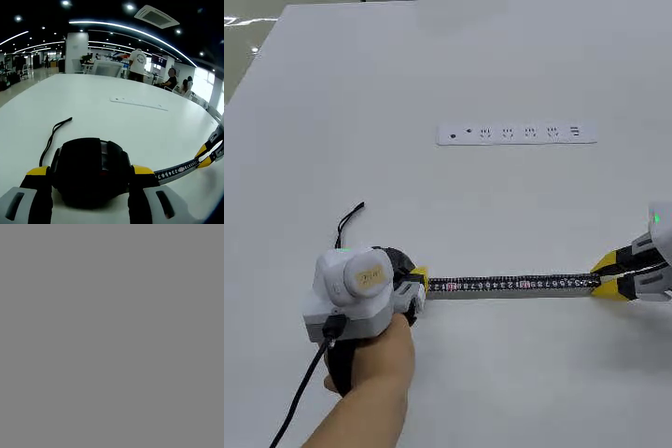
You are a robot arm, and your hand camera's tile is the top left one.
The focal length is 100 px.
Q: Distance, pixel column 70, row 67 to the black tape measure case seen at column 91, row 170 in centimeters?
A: 531.6 centimeters.
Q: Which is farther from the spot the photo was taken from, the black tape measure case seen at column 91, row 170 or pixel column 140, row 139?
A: Pixel column 140, row 139.
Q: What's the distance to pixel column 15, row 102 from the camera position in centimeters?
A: 24.9 centimeters.
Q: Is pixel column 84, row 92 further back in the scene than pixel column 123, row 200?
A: Yep.
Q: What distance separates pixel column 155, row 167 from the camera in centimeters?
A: 15.9 centimeters.
